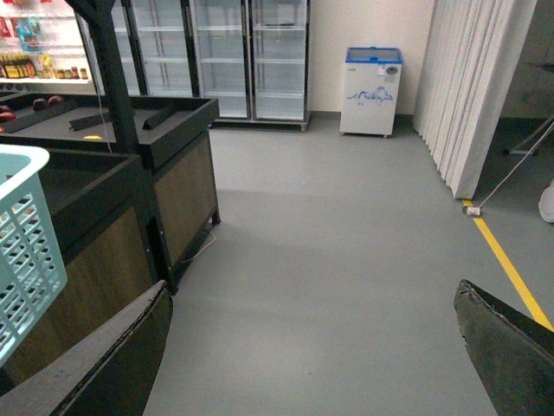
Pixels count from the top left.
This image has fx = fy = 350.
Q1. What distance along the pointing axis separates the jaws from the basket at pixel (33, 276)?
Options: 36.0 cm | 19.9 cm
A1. 19.9 cm

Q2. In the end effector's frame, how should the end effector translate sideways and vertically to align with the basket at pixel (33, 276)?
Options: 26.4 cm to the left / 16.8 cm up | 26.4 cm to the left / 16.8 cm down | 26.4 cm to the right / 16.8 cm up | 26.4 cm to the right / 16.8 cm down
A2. 26.4 cm to the left / 16.8 cm down

